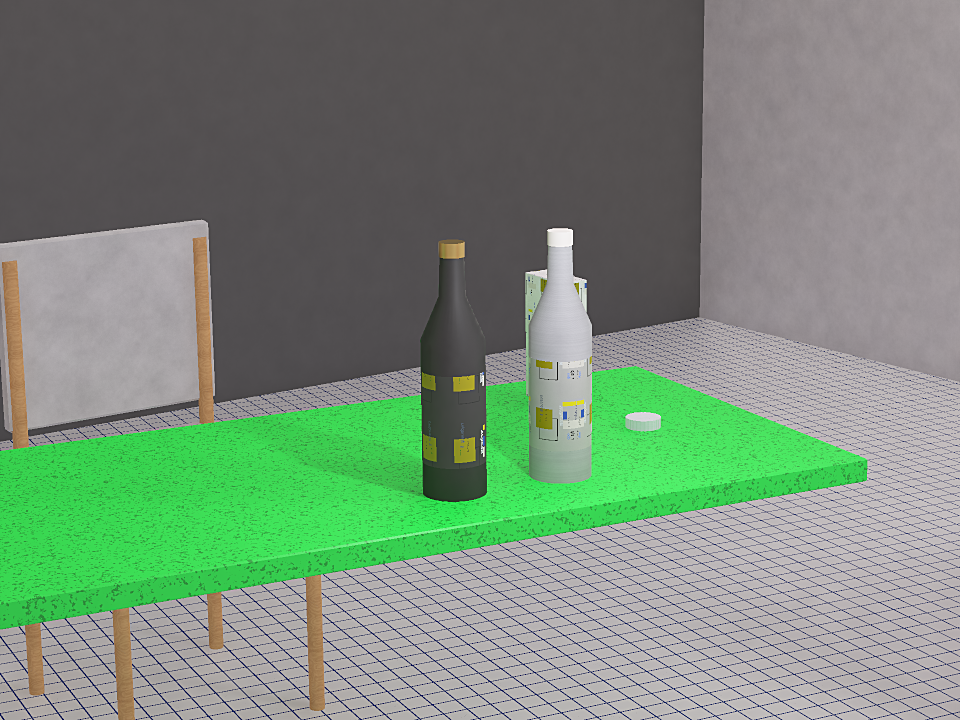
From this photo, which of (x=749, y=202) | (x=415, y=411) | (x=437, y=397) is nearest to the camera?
(x=437, y=397)

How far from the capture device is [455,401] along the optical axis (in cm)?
235.6

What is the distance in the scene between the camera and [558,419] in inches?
95.76

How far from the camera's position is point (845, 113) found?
246.42 inches

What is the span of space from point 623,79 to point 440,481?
14.211 ft

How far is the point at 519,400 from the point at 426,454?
0.465 m

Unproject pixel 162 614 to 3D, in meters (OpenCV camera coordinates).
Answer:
(-0.655, 0.525, 4.217)

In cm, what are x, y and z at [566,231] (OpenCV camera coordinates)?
(10.2, -15.2, 241.0)

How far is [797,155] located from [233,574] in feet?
14.892

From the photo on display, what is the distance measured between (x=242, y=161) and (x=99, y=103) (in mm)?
474

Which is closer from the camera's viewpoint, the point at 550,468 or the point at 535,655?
the point at 550,468

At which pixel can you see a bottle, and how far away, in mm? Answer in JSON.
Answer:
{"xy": [560, 373], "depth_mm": 2419}

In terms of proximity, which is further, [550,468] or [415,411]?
[415,411]

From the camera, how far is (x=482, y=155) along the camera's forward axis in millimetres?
6282

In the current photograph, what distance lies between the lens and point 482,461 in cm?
239.3

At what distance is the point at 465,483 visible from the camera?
2.382 meters

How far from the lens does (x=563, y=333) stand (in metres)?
2.408

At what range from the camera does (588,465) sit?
8.091 ft
